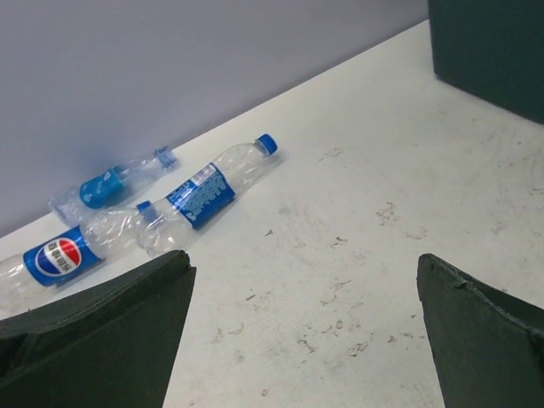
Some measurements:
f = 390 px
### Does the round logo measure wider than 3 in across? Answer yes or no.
No

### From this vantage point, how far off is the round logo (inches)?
19.5

